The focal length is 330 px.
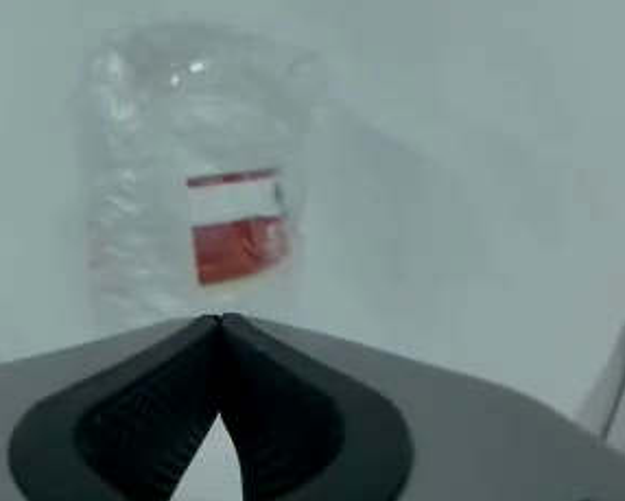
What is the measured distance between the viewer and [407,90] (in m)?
0.490

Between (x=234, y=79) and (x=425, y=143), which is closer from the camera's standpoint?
(x=234, y=79)

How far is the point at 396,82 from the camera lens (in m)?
0.487

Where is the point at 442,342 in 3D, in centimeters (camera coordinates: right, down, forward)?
(22.1, 15.8, 58.0)

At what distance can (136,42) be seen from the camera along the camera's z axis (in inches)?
10.26

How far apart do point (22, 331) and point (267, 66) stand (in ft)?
2.580

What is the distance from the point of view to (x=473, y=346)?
583 millimetres

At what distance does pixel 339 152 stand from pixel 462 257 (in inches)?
10.30

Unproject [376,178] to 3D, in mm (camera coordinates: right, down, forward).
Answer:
(104, -110, 521)

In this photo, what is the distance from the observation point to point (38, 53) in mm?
443

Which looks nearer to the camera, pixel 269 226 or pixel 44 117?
pixel 269 226

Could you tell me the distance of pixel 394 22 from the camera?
1.516 ft

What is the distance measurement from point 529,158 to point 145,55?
23.37 inches

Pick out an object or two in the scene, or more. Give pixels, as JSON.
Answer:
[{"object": "bottle", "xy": [208, 178]}]

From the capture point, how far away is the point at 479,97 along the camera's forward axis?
1.614 feet

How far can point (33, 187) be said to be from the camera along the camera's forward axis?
504 mm

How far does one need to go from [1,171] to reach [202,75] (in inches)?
23.22
